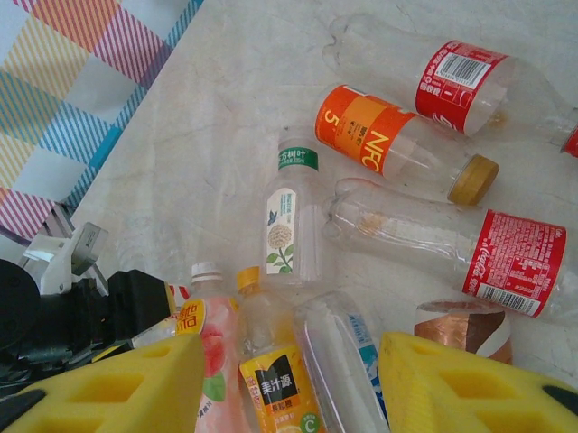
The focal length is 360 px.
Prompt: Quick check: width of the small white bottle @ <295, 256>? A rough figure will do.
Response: 0.05 m.

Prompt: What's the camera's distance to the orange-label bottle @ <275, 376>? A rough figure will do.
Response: 0.28 m.

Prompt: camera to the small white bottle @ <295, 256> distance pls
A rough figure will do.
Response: 0.30 m.

